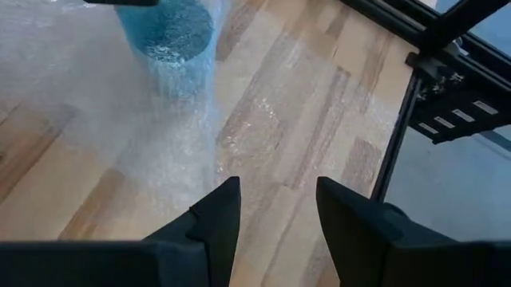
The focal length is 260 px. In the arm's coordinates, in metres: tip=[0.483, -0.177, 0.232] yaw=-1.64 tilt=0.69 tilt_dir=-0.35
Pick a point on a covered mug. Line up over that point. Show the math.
Covered mug: at (166, 29)
Where the gripper would land: (226, 215)
Gap right in the picture ≈ -0.073 m
Gap up in the picture ≈ 0.158 m
Picture right, in the arm's axes = (cos(yaw), sin(yaw)) = (cos(-1.64), sin(-1.64)) = (-0.069, -0.998)
Picture up, in the arm's axes = (-sin(yaw), cos(yaw)) = (0.998, -0.069)
Move = gap right * picture right + gap up * picture up = -0.073 * (-0.069, -0.998) + 0.158 * (0.998, -0.069) = (0.163, 0.062) m
Target = tip + move = (0.483, -0.177) + (0.163, 0.062) = (0.646, -0.115) m
Length of the move = sqrt(0.163^2 + 0.062^2) = 0.174 m
Lined up before the move (within 0.02 m)? 0.174 >= 0.02, so no
